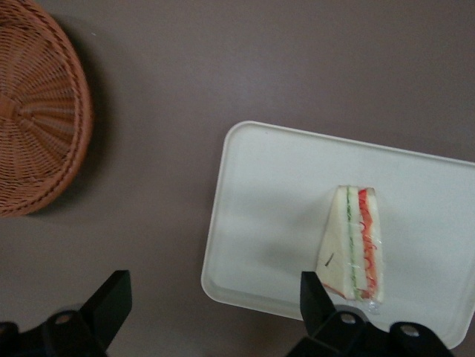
Operator: Relative to where the hand is now, is the basket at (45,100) left or right? Answer in a sentence.
Robot: The lateral correction needed for the basket is to the left.
Operator: In gripper-forward terms, how far away is the tray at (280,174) from the tips? Answer in a sentence.
Robot: For the fingertips to be even with the tray, the arm must advance 23.6cm.
Operator: Would the hand remain short of the basket following a 10cm forward move along its axis?
Robot: Yes.
Operator: To line the hand up with the tray, how far left or right, and how far up or down? Answer in a sentence.
Robot: The in-plane displacement between the gripper axis and the tray amounts to 7.0cm to the right and 2.4cm up.
